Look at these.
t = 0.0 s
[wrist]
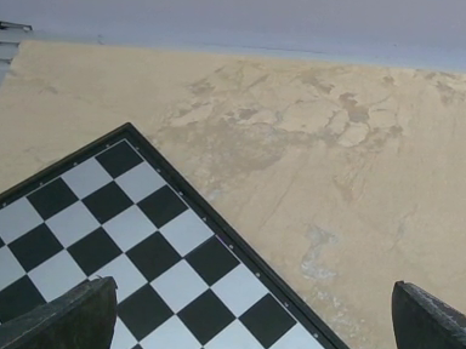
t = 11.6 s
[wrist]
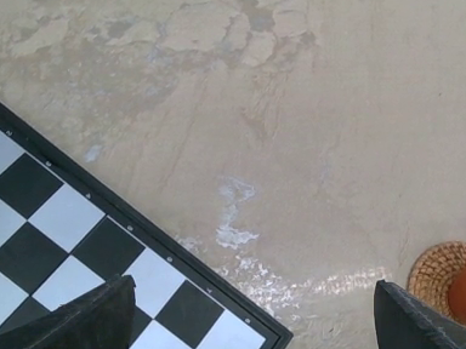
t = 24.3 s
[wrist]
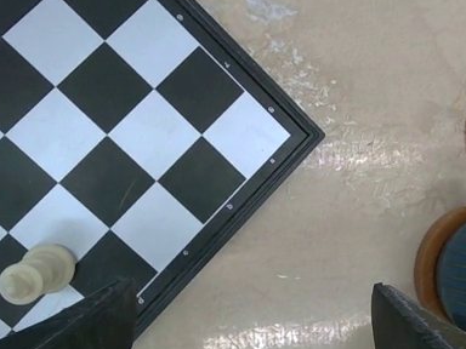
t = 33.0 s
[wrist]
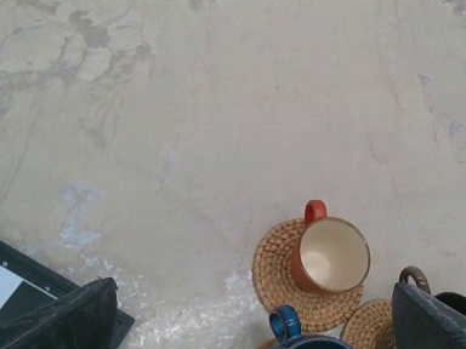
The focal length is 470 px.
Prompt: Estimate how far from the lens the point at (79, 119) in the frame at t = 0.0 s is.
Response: about 20.8 inches

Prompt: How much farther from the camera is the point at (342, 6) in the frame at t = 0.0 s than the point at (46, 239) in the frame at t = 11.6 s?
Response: 9.5 inches

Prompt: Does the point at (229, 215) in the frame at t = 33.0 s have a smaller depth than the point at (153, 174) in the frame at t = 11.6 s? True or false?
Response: false

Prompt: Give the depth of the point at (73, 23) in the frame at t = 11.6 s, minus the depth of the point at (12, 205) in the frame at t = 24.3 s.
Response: 6.3 inches

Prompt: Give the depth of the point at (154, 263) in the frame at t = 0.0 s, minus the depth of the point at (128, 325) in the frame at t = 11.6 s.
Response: 10.4 inches

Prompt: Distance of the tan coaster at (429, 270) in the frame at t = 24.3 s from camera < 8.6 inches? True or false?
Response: false

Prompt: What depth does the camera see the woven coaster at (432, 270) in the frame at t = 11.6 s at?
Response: about 15.1 inches

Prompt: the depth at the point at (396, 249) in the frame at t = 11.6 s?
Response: about 15.4 inches

